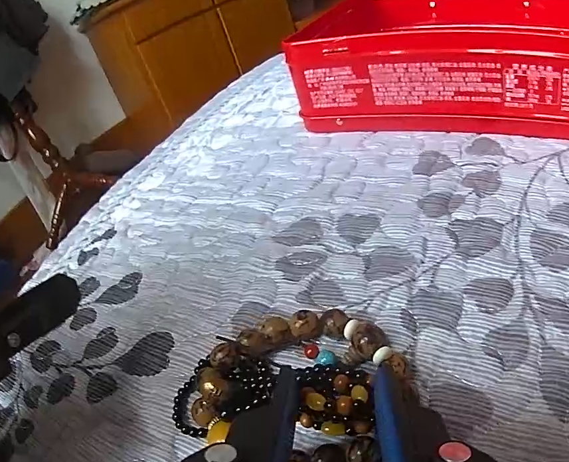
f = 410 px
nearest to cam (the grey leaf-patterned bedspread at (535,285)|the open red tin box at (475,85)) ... grey leaf-patterned bedspread
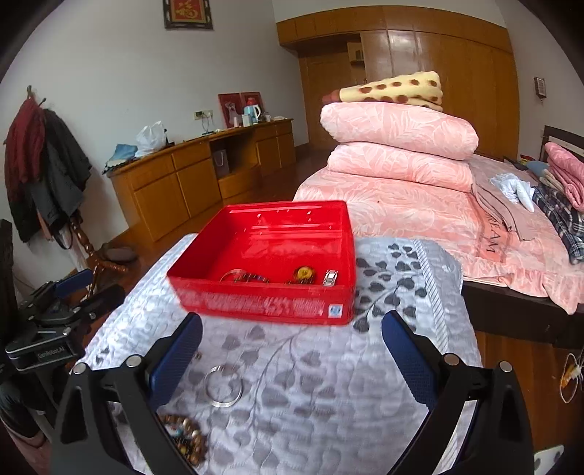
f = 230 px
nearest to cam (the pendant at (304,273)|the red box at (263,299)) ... red box
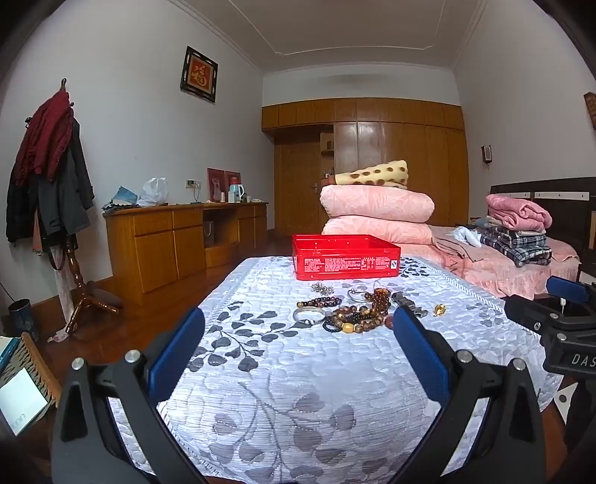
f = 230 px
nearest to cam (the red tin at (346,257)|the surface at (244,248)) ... red tin at (346,257)
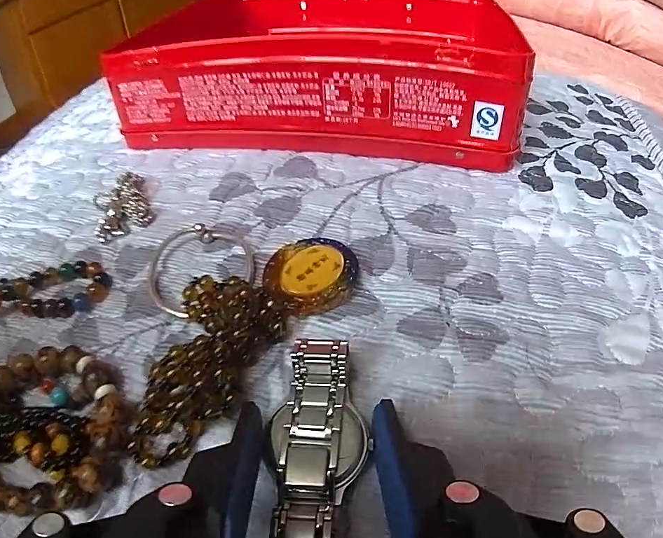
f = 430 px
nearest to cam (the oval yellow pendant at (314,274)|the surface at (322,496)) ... surface at (322,496)
